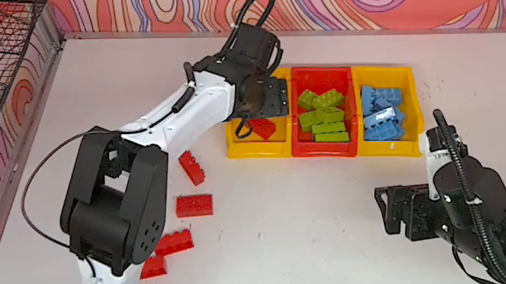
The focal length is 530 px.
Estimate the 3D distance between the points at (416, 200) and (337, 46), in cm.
64.6
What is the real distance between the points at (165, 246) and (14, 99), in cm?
48.8
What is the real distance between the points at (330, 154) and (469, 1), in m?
0.523
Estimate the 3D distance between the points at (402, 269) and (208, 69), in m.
0.477
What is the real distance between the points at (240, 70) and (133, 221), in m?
0.262
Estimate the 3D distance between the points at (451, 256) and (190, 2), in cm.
80.8
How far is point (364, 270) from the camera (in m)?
0.890
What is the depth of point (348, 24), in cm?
127.9
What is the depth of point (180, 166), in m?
1.012
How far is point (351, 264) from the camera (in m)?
0.894
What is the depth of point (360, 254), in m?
0.906
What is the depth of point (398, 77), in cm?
107.2
